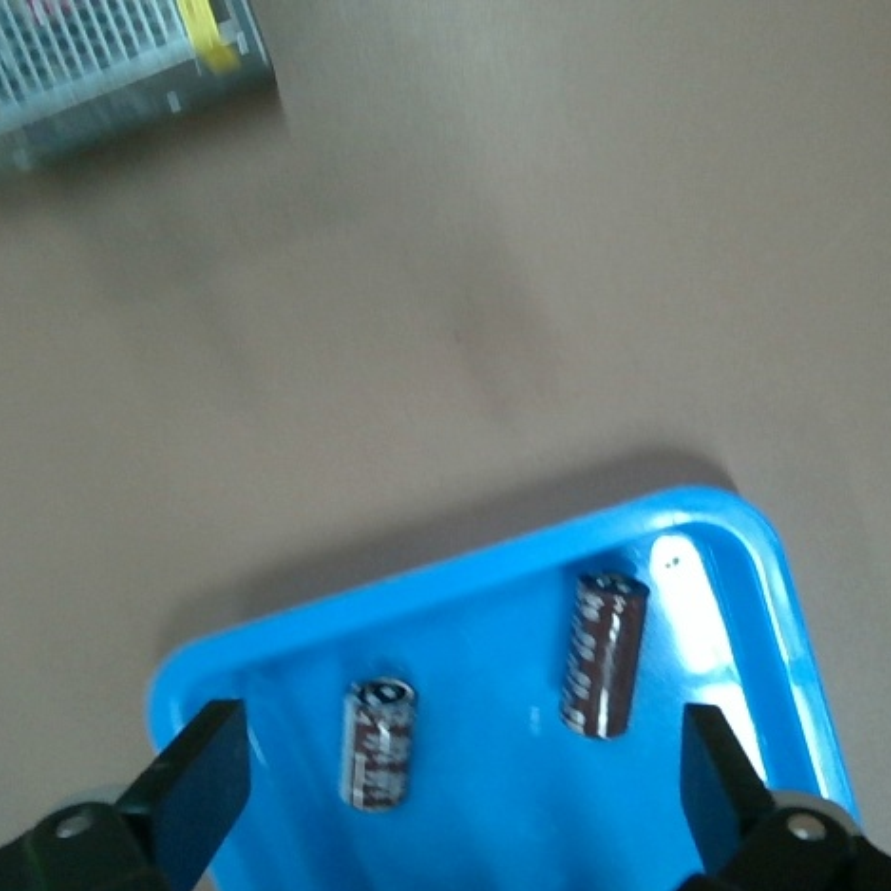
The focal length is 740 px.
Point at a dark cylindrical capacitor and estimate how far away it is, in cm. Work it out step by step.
Pixel: (608, 618)
Edges: (591, 735), (615, 575)
Size in pixels = √((615 − 591)² + (735 − 575)²) = 162 px
True size ≈ 6.4 cm
Depth = focal length × true size ÷ size in pixels = 740 × 6.4 ÷ 162 = 29.2 cm
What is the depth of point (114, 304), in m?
0.30
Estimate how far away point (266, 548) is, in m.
0.31
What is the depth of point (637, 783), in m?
0.33
